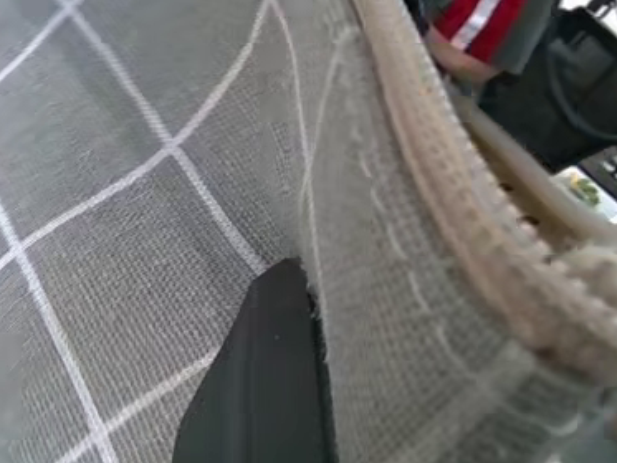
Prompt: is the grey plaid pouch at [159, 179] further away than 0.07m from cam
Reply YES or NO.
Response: YES

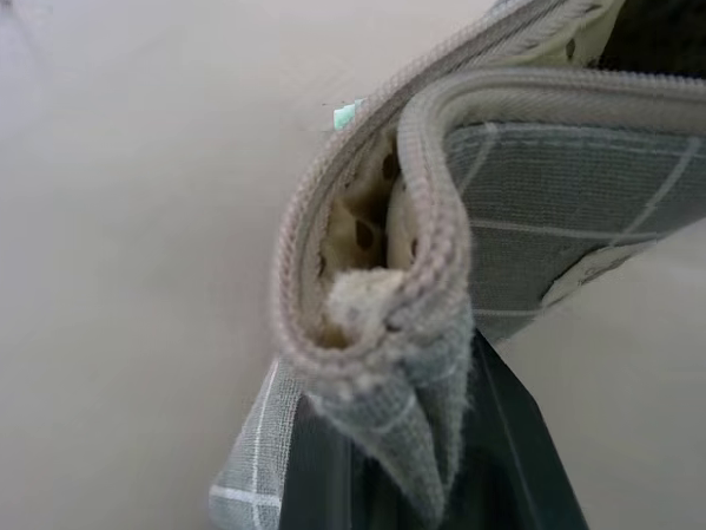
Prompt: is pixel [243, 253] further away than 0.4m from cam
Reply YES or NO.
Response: NO

